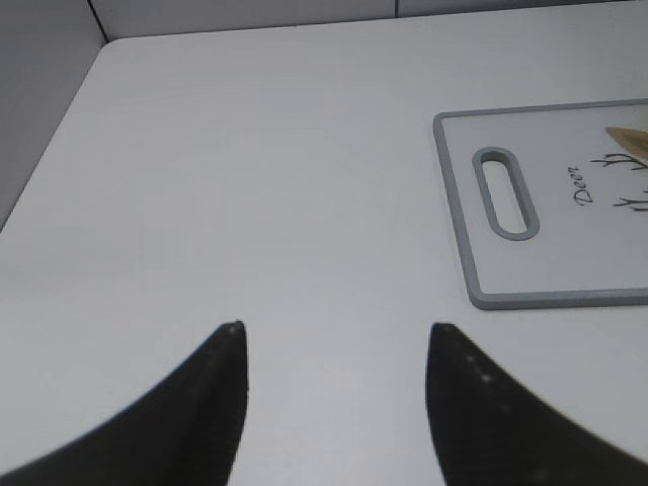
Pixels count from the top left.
**what depth is point (599, 315) at**
36.7cm

**Measure the straight-line distance from point (175, 428) to point (222, 398).**
2.3cm

**Determine whether point (553, 43) is positioned farther from the camera than point (222, 398). Answer yes or no.**
yes

**What is the depth value of point (175, 428)?**
7.5cm

**What's the distance to point (371, 446) from the camera position?**
32.2cm

**Depth of point (112, 136) from the viewer?**
55.3cm

**does point (141, 83) sit further than 100cm away from the lens
Answer yes or no.**
no

**How far would I have to move to get from point (553, 43) to point (112, 136) in a straight line?**
51.7cm

